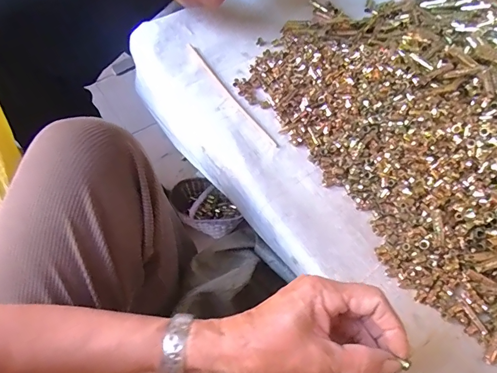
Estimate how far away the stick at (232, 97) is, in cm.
52.7
